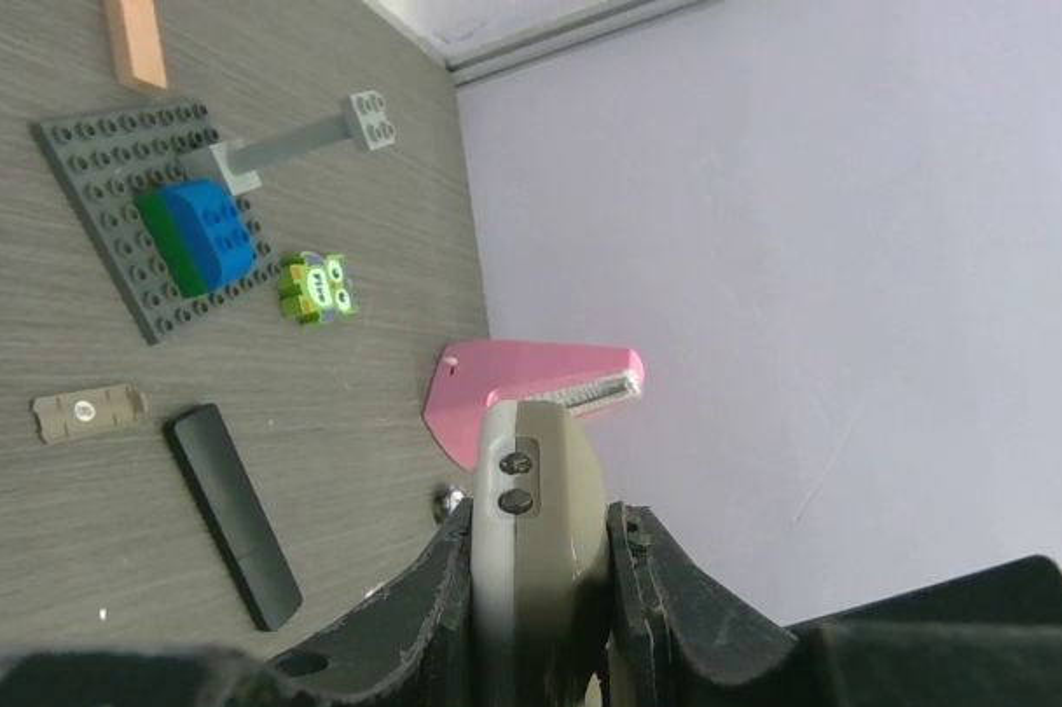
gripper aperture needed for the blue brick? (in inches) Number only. 1.4
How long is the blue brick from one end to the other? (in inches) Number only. 2.4
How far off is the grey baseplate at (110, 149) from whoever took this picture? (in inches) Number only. 17.0
